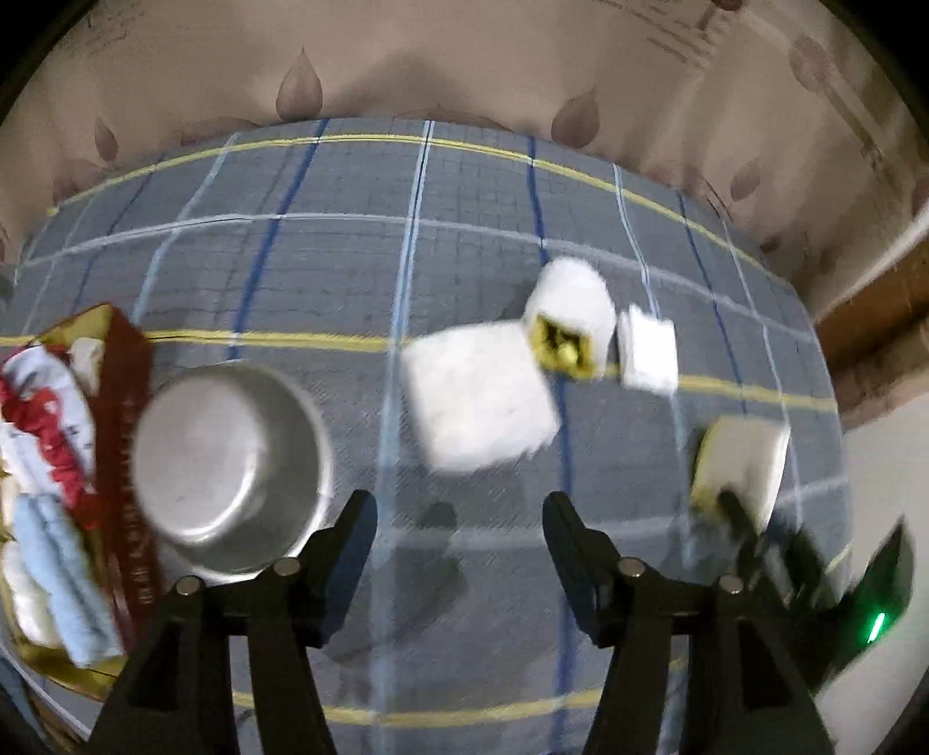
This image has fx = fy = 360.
Question: Is the white cloth at (482,407) too wide to fit between gripper fingers opened all the way to 5cm? Return a boolean.
Answer: true

Question: State whether the white cloth at (482,407) lies to the right or left of the steel bowl at (230,449) as seen in the image.
Answer: right

